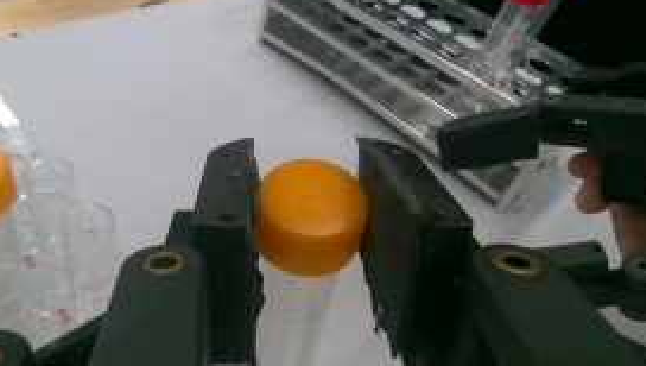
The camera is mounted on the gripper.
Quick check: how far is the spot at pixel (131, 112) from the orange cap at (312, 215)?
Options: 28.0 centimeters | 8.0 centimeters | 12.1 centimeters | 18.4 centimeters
28.0 centimeters
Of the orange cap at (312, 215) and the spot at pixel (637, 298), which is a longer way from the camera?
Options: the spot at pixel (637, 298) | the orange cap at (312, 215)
the spot at pixel (637, 298)
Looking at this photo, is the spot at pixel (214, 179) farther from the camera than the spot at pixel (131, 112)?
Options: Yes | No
No
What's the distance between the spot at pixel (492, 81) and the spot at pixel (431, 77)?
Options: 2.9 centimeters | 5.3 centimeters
5.3 centimeters
